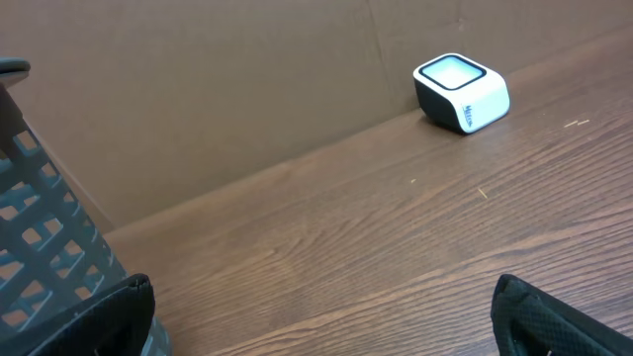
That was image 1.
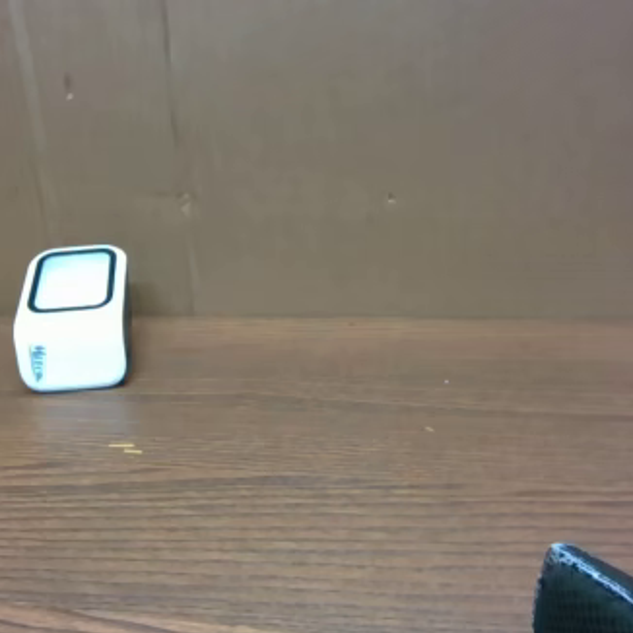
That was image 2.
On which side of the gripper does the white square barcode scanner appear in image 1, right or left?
right
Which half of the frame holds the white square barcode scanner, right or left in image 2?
left
